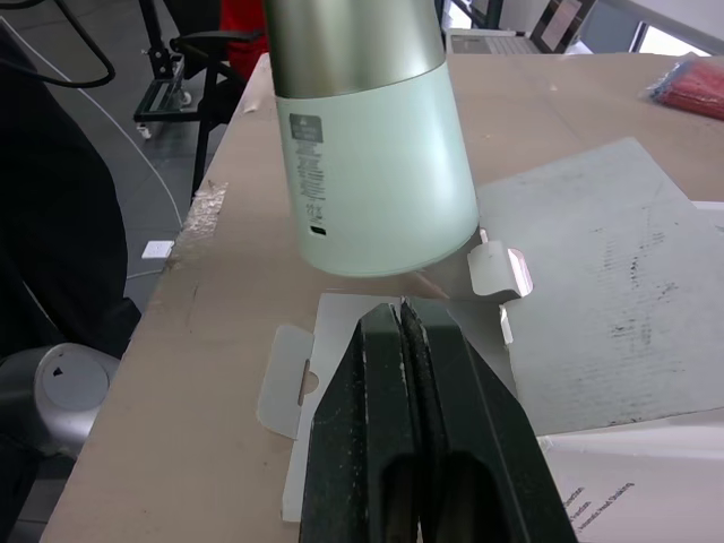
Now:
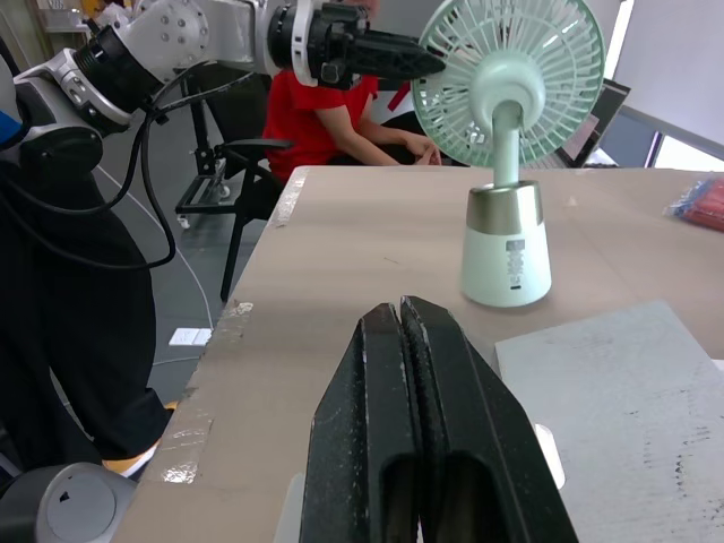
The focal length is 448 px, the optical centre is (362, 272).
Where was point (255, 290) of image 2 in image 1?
[227, 170]
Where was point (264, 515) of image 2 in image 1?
[252, 358]
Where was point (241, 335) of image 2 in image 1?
[217, 211]
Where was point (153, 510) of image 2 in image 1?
[145, 359]
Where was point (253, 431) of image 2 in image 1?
[237, 292]
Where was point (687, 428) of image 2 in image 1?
[644, 235]
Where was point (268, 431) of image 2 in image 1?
[251, 292]
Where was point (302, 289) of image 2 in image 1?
[276, 168]
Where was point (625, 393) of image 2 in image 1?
[591, 216]
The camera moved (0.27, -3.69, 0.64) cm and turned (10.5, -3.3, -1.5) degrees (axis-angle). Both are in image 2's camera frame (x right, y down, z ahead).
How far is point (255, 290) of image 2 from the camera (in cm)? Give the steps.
In image 1: (227, 170)
Lens distortion: small
Without the rotation = (227, 170) rotated by (-10.5, 3.3, 1.5) degrees = (259, 252)
Disparity in y = 252 - 290 = -38 px
Pixels from centre = 252 - 272 = -20 px
Depth = (focal length · move down - pixels from centre · move ahead) / disparity = (448 · (-3.69) - (-20) · 0.64) / (-38) = (-1653.12 - (-12.8)) / (-38) = -1640.32 / (-38) = 43.2 cm
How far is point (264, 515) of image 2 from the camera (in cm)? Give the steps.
In image 1: (252, 358)
Lens distortion: small
Without the rotation = (252, 358) rotated by (-10.5, 3.3, 1.5) degrees = (271, 443)
Disparity in y = 443 - 515 = -72 px
Pixels from centre = 443 - 272 = 171 px
Depth = (focal length · move down - pixels from centre · move ahead) / disparity = (448 · (-3.69) - 171 · 0.64) / (-72) = (-1653.12 - 109.44) / (-72) = -1762.56 / (-72) = 24.5 cm
